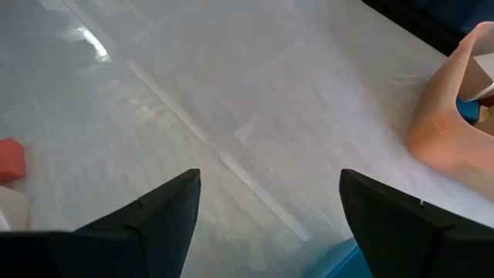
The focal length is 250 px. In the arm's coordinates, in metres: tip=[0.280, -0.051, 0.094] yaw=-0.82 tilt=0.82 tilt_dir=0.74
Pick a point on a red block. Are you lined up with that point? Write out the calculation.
Red block: at (12, 163)
Spot straight below the gripper: (256, 218)
Gap right in the image ≈ -0.193 m
Gap up in the image ≈ 0.036 m
Image right, in the arm's axes = (cos(yaw), sin(yaw)) = (cos(-0.82), sin(-0.82)) = (0.682, -0.731)
Image up, in the arm's axes = (-sin(yaw), cos(yaw)) = (0.731, 0.682)
Move = gap right · image right + gap up · image up = -0.193 · (0.682, -0.731) + 0.036 · (0.731, 0.682) = (-0.105, 0.166) m
Goal = tip + move = (0.280, -0.051) + (-0.105, 0.166) = (0.175, 0.115) m
Distance to move = √((-0.105)² + 0.166²) = 0.196 m
Lined up (within 0.02 m)? 0.196 ≥ 0.02, so no
